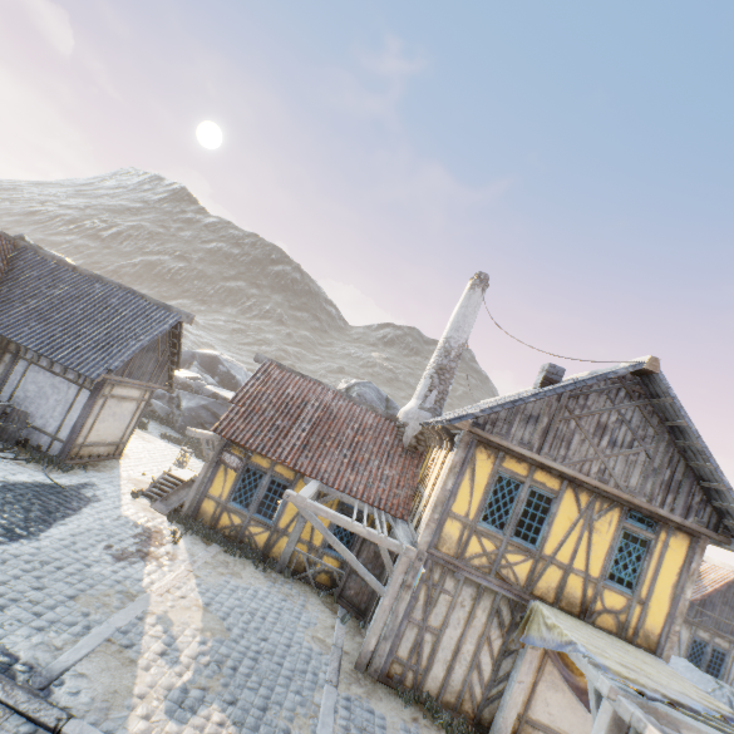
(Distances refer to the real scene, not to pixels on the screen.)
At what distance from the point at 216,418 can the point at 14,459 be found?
1409 cm

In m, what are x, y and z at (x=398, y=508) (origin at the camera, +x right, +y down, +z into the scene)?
(0.94, 4.32, 12.13)

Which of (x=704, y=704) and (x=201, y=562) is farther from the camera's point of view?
(x=201, y=562)

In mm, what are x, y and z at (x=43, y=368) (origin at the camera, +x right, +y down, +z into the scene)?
(-10575, 73, 12825)

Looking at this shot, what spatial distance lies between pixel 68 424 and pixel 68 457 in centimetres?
103

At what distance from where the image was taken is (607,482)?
922 centimetres

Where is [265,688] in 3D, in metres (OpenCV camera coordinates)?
(-1.84, 5.82, 7.14)

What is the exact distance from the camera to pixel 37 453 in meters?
11.9

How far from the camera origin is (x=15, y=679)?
17.2ft

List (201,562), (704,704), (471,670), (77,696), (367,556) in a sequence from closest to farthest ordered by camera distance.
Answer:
(77,696), (704,704), (471,670), (201,562), (367,556)

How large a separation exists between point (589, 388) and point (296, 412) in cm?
887

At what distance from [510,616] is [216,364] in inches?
1280

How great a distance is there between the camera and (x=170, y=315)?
47.6 feet

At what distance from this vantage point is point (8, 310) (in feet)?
42.0

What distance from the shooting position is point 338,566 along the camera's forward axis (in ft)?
39.8

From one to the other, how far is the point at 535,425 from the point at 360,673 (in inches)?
268

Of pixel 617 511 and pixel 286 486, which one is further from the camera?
pixel 286 486

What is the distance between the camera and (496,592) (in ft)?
30.0

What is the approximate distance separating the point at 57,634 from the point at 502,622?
338 inches

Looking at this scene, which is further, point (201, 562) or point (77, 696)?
point (201, 562)

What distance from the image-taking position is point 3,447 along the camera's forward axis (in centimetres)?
1144

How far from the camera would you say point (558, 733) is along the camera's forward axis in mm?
8698

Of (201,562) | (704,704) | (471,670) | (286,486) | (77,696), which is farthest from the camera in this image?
(286,486)
